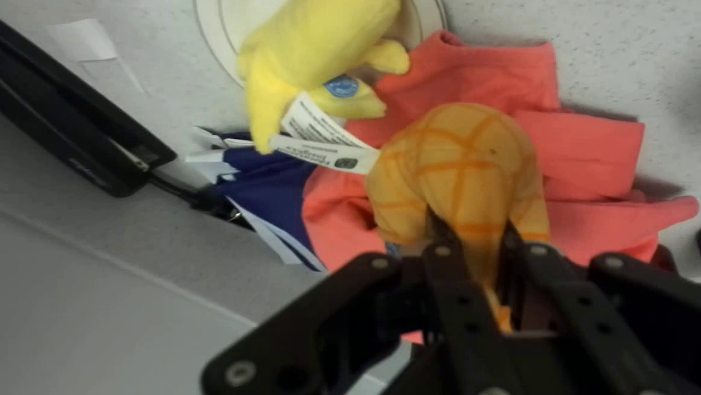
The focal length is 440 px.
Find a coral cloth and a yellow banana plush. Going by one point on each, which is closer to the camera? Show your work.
Coral cloth: at (595, 158), depth ≈ 28.7 cm
Yellow banana plush: at (328, 25), depth ≈ 21.9 cm
Depths: 21.9 < 28.7
Closer to the camera: yellow banana plush
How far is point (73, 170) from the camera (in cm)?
37.9
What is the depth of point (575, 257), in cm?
30.6
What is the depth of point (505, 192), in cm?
14.1
